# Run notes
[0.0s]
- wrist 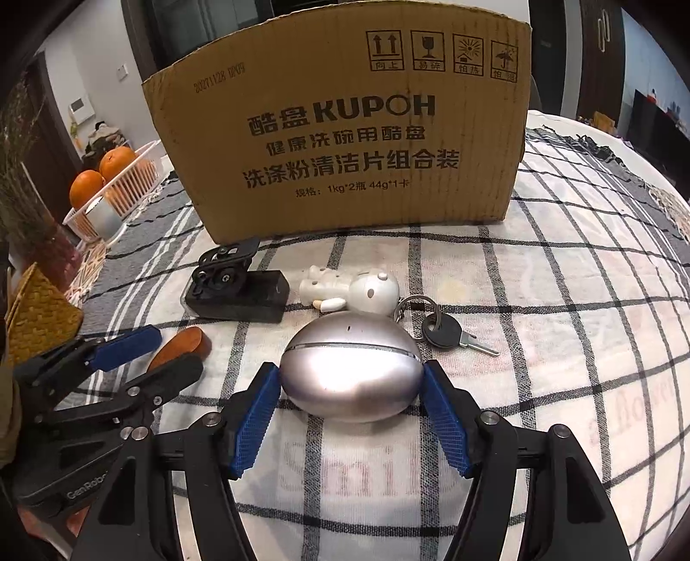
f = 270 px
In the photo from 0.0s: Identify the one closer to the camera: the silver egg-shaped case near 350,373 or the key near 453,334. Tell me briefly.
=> The silver egg-shaped case, I think.
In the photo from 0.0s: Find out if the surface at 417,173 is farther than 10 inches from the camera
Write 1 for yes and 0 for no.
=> 0
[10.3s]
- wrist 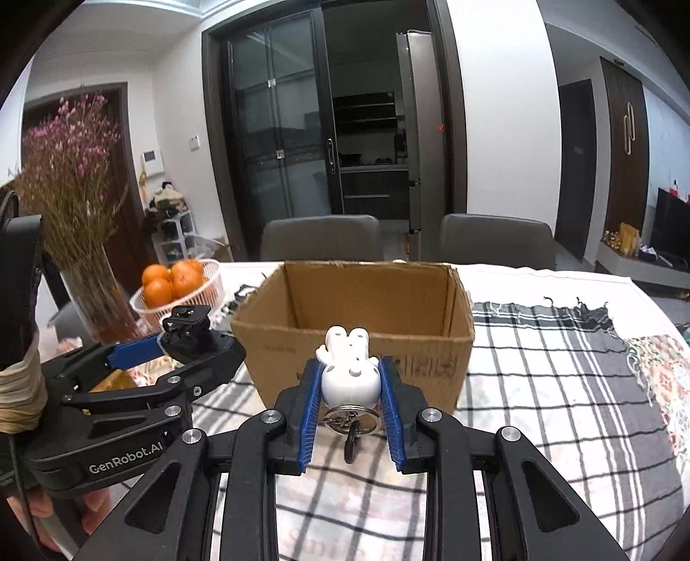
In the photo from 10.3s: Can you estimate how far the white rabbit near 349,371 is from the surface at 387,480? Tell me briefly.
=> Best guess: 8.4 inches.
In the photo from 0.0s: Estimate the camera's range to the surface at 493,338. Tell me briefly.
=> About 4.9 inches.
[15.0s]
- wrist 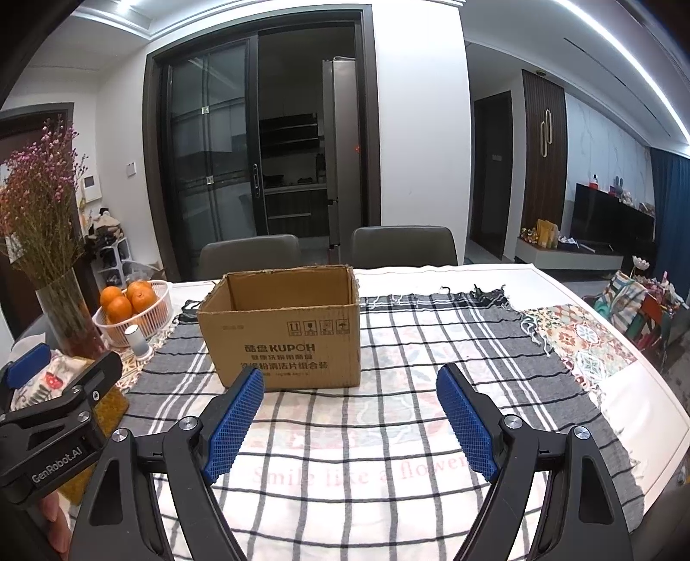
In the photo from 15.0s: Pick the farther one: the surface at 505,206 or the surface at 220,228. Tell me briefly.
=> The surface at 505,206, it's more distant.
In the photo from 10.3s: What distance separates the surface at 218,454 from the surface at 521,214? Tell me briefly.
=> Straight line: 63.5 inches.
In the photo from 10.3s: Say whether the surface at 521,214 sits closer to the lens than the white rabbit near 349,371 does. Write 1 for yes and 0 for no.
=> 0
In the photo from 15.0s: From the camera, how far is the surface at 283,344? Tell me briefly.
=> 13.9 inches or so.
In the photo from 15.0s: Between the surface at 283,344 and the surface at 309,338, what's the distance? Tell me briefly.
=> About 1.5 inches, straight-line.
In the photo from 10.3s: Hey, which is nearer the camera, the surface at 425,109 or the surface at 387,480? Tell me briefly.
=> The nearer one is the surface at 387,480.
